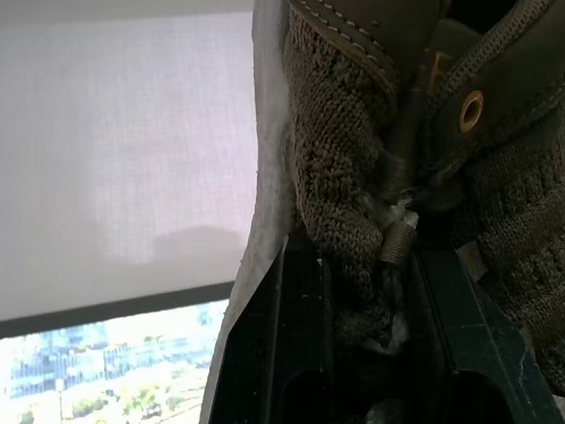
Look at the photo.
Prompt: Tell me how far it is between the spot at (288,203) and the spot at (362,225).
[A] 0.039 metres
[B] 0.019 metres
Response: B

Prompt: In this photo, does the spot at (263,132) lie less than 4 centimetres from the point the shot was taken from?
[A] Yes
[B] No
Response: B

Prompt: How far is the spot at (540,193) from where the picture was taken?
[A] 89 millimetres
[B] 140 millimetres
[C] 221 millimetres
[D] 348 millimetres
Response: A

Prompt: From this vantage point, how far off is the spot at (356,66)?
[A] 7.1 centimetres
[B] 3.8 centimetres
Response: A

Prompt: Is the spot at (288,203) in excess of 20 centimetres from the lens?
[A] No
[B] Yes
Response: A

